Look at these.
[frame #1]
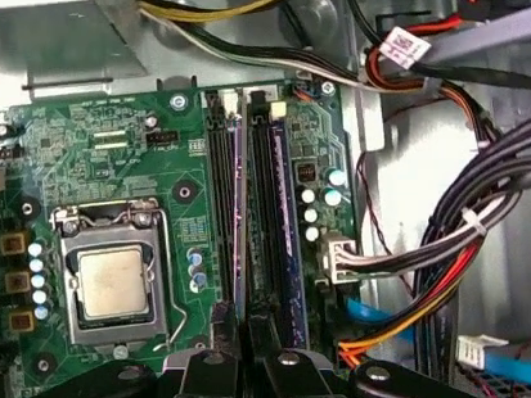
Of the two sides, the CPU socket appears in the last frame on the left.
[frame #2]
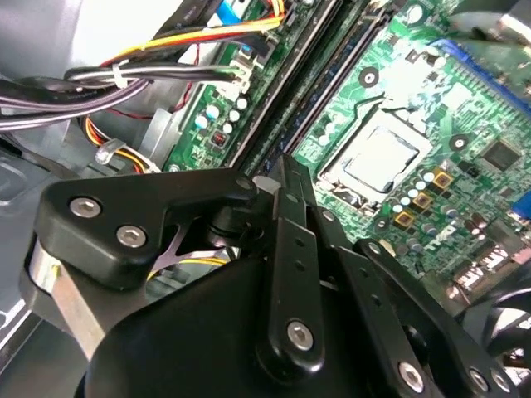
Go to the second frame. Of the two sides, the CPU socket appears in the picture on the right.
